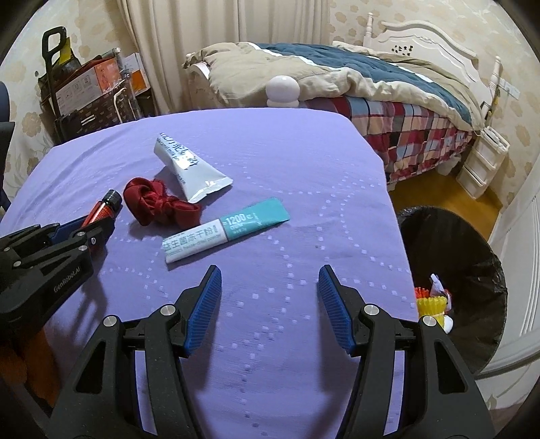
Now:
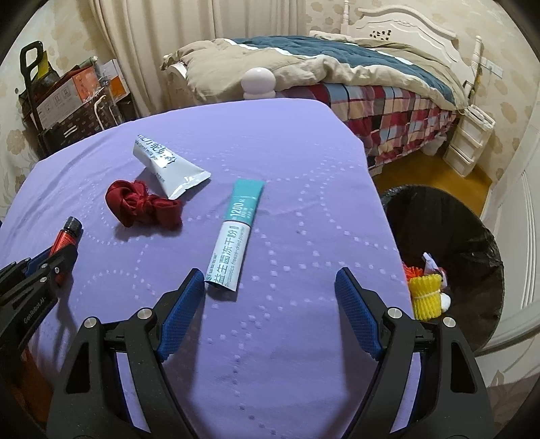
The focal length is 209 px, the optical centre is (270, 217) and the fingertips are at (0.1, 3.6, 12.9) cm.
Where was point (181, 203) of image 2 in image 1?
[201, 208]
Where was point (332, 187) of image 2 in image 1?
[352, 204]
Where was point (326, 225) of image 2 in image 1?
[344, 242]
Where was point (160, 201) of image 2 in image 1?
[179, 203]
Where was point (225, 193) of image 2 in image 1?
[245, 201]
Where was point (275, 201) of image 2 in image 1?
[296, 213]
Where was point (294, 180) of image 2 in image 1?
[316, 195]
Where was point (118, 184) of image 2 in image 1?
[137, 181]
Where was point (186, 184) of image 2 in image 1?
[207, 188]
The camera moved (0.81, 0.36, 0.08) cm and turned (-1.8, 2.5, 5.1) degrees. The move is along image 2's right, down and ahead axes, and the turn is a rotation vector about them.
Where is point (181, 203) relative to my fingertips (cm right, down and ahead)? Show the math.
Same point in image 1: (201, 208)
Lens distortion: small
Without the rotation = (201, 208) rotated by (1.8, -2.5, -5.1) degrees = (190, 208)
Disparity in x = 190 - 181 = 9 px, too small to triangulate
Depth ≈ 16.3 cm
Right of the camera ≈ -7.4 cm
Down from the camera ≈ -1.2 cm
From the fingertips = (right, down, depth) - fingertips = (-7.4, -1.2, 16.3) - (0.1, 3.6, 12.9) = (-7.5, -4.8, 3.4) cm
Between the fingers? no
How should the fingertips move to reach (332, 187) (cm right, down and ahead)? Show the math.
Same point in image 1: (352, 204)
Lens distortion: small
Without the rotation = (352, 204) rotated by (1.8, -2.5, -5.1) degrees = (340, 191)
Disparity in x = 340 - 332 = 8 px, too small to triangulate
Depth ≈ 16.5 cm
Right of the camera ≈ 5.1 cm
Down from the camera ≈ -2.5 cm
From the fingertips = (right, down, depth) - fingertips = (5.1, -2.5, 16.5) - (0.1, 3.6, 12.9) = (5.0, -6.1, 3.6) cm
Between the fingers? no
